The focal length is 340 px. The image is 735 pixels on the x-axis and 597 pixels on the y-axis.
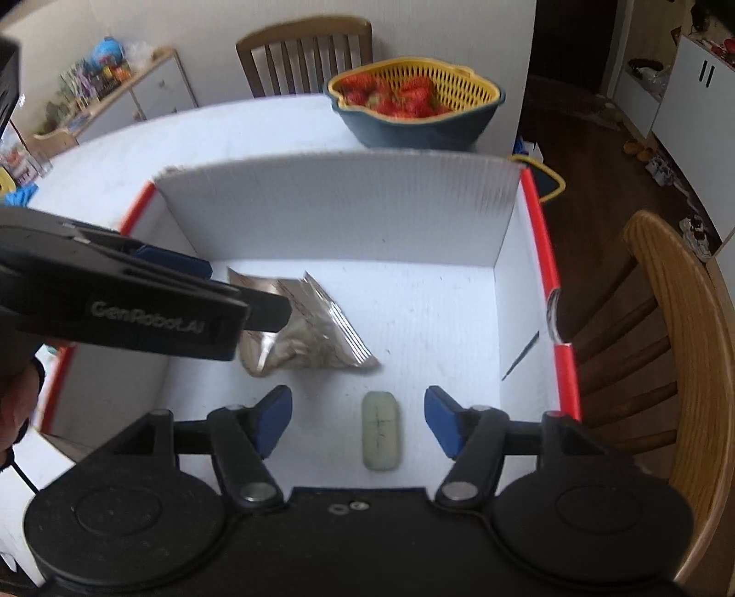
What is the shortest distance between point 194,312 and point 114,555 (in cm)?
7.3

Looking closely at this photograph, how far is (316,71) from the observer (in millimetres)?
951

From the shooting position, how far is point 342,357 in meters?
0.233

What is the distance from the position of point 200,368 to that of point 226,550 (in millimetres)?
242

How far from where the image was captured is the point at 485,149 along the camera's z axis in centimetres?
119.3

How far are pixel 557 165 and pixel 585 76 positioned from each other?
136.9cm

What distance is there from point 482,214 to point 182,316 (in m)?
0.208

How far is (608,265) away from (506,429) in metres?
0.425

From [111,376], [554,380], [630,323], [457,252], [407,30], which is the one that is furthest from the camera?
[407,30]

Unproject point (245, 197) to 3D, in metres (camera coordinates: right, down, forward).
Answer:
(-0.088, -0.089, 0.240)

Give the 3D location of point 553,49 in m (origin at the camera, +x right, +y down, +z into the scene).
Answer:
(1.426, -1.957, 1.650)

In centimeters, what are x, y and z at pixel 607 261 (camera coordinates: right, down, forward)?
(33.6, -7.3, 37.6)

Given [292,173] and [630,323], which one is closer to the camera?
[292,173]

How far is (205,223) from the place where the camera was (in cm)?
26.6

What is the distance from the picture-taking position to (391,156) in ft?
0.655

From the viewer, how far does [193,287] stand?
9.9 centimetres

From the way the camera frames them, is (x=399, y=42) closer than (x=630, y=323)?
No

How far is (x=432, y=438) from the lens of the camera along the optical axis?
0.216 m

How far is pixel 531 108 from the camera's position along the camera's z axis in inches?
68.01

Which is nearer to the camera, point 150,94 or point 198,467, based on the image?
point 198,467

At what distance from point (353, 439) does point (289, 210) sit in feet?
0.570

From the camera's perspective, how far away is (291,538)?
45 millimetres

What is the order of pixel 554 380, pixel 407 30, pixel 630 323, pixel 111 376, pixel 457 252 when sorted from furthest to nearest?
pixel 407 30, pixel 630 323, pixel 457 252, pixel 111 376, pixel 554 380
